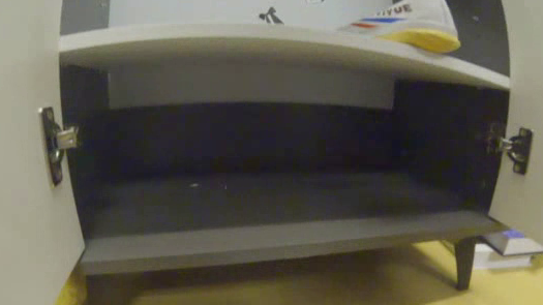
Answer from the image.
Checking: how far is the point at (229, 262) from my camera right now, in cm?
25.7 cm
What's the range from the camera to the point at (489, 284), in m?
0.404 m
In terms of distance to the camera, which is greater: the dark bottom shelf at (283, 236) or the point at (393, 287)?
the point at (393, 287)
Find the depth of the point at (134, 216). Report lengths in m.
0.327 m
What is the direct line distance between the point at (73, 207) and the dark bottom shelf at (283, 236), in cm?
19.0 cm
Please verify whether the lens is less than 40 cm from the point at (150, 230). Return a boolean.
true
